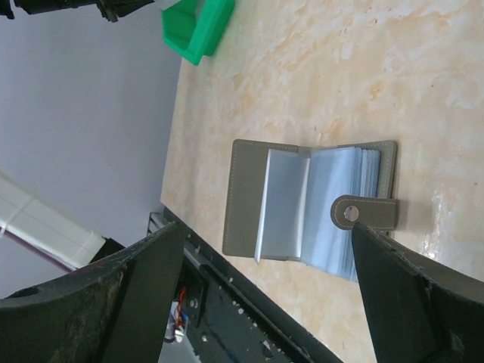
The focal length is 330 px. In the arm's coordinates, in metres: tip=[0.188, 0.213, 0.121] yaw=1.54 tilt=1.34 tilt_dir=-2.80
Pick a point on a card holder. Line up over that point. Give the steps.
Card holder: pixel (288, 196)
Going straight down, the gripper lands at: (415, 242)
Offset right in the picture ≈ -0.101 m
Offset up in the picture ≈ 0.046 m
Picture right, in the arm's axes = (cos(yaw), sin(yaw)) = (cos(1.54), sin(1.54)) = (0.031, 1.000)
Picture up, in the arm's axes = (-sin(yaw), cos(yaw)) = (-1.000, 0.031)
Move = offset right × picture right + offset up × picture up = -0.101 × (0.031, 1.000) + 0.046 × (-1.000, 0.031) = (-0.049, -0.100) m
Target = tip + move = (0.188, 0.213) + (-0.049, -0.100) = (0.139, 0.113) m
Distance to move = √((-0.049)² + (-0.100)²) = 0.111 m
Lined up to begin with (within 0.02 m)? 0.111 ≥ 0.02, so no
